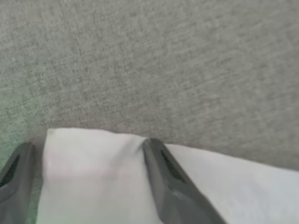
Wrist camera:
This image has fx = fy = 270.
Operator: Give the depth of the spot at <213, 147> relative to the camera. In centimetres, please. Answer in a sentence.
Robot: The spot at <213, 147> sits about 10.6 centimetres away.
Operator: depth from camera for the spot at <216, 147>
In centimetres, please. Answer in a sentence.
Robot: I'd say 10.6 centimetres.
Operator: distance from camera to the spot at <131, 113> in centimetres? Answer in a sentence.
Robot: The depth is 10.6 centimetres.
